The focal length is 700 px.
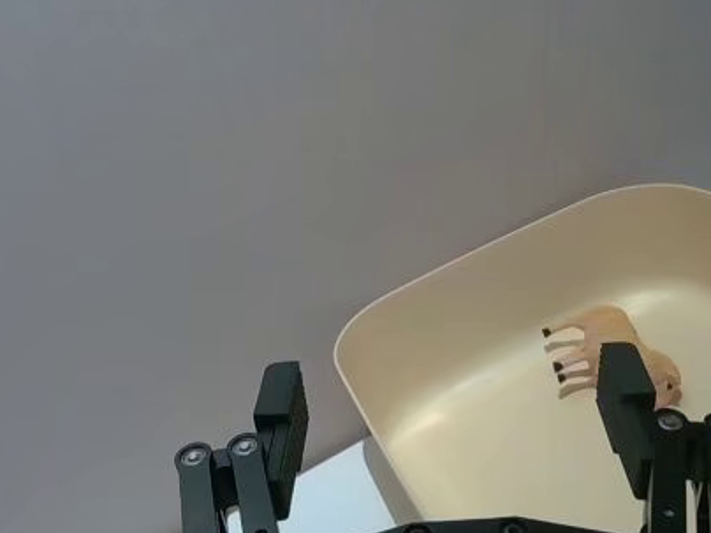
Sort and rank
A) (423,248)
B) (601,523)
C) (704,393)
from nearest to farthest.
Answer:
(601,523)
(704,393)
(423,248)

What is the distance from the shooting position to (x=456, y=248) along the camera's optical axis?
0.412 m

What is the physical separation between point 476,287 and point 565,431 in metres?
0.100

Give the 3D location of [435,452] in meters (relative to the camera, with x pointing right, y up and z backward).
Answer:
(0.043, -0.099, -0.370)

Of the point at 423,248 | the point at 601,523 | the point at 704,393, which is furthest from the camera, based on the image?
the point at 423,248

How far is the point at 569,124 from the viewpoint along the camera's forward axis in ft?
1.379

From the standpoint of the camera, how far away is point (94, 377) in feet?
1.151

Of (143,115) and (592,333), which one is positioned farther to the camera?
(592,333)

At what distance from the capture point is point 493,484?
340mm

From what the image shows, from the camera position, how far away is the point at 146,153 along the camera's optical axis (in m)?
0.326

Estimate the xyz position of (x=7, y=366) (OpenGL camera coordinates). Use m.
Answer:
(-0.159, -0.046, -0.332)

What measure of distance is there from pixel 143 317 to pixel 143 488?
3.86 inches

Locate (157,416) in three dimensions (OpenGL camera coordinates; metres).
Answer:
(-0.102, -0.077, -0.371)

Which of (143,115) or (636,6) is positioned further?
(636,6)

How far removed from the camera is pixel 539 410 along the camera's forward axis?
37.6cm

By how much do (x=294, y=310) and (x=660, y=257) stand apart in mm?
238

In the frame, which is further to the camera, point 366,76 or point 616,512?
point 366,76

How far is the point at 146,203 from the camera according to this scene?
13.13 inches

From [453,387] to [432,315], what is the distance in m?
0.045

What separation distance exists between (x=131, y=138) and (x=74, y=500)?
18.8 cm

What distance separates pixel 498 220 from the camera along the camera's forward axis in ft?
1.378

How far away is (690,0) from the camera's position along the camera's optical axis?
428mm

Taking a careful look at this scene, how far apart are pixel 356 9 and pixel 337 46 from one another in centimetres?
2.1
